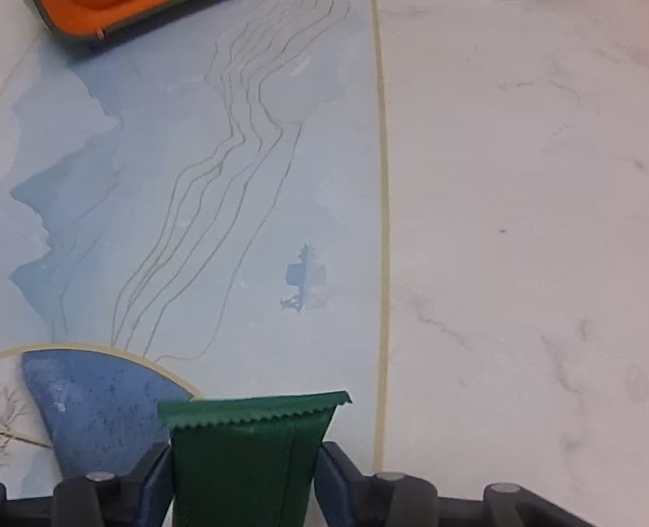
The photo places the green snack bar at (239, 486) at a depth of 5.2 inches.
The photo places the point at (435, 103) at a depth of 12.8 inches.
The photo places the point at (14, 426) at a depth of 8.3 inches.
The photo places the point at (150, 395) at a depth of 8.8 inches.
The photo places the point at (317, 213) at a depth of 10.9 inches.
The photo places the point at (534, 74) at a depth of 13.7 inches.
